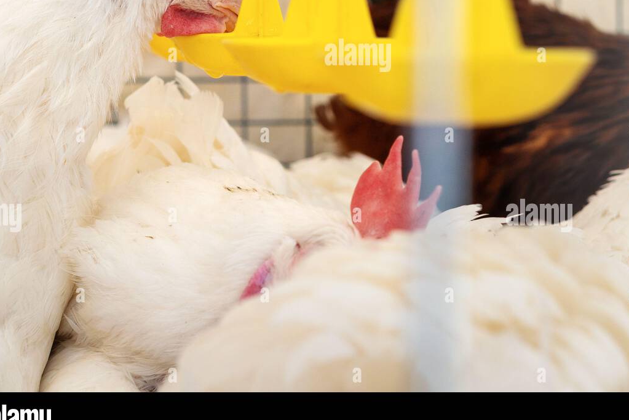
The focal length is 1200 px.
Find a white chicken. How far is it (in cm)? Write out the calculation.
Pixel: (195, 238)
Endpoints: (41, 385), (399, 142)
Size in the image = √((399 − 41)² + (385 − 142)²) = 433 px
Physical size ≈ 22.4 cm
Depth = focal length × physical size ÷ size in the image = 1200 × 22.4 ÷ 433 = 62.1 cm
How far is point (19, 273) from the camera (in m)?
0.59
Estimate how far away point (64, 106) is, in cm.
60.0
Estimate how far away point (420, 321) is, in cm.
50.5
